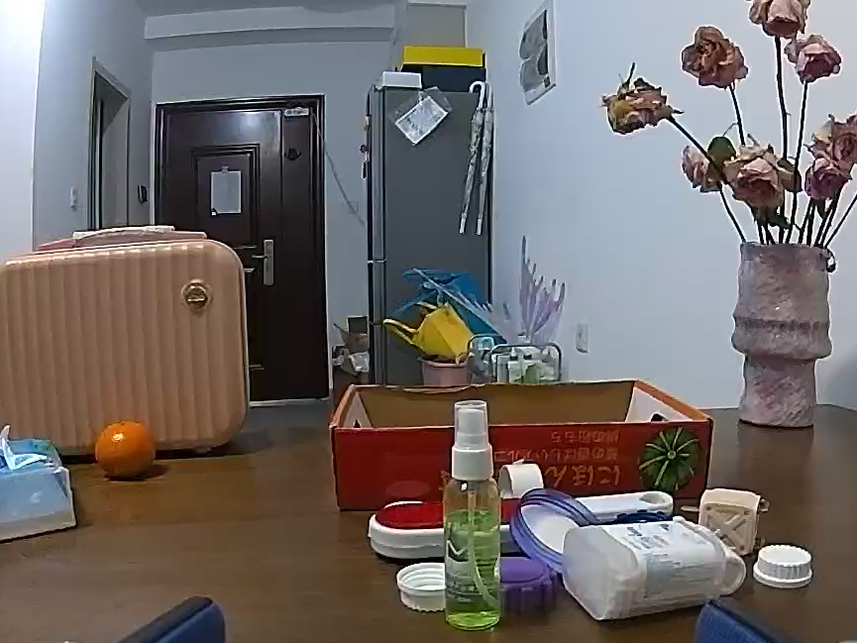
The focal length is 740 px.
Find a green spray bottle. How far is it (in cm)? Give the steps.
Position in the image: (472, 542)
Edge pixels: (470, 401), (472, 630)
Span in the image = √((472 - 470)² + (630 - 401)²) = 229 px
Real span ≈ 13.0 cm
Depth = focal length · real span / span in the image = 740 · 13.0 / 229 = 42.0 cm
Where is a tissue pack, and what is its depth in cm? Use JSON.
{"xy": [10, 488], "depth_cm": 51.9}
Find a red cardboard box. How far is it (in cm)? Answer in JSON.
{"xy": [522, 448], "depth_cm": 61.4}
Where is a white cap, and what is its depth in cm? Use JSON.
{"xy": [783, 566], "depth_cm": 44.9}
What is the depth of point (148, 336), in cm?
74.7
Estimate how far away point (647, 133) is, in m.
1.737
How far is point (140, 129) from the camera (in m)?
4.250
